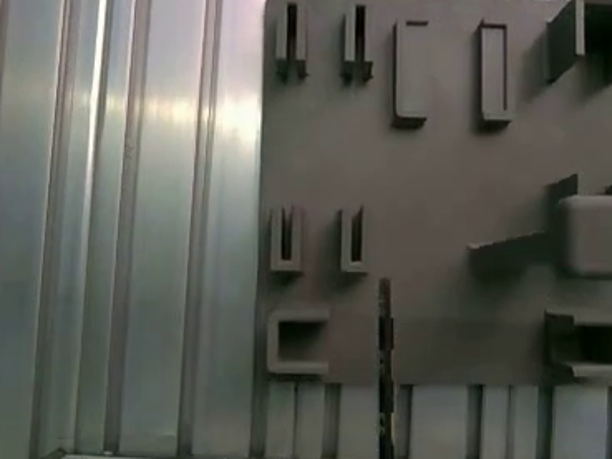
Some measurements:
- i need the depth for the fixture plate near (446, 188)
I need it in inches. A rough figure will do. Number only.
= 14
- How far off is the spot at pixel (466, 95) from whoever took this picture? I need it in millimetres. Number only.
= 366
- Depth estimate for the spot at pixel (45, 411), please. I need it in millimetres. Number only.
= 357
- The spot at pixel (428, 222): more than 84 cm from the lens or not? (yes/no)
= no
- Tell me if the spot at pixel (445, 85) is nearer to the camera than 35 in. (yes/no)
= yes
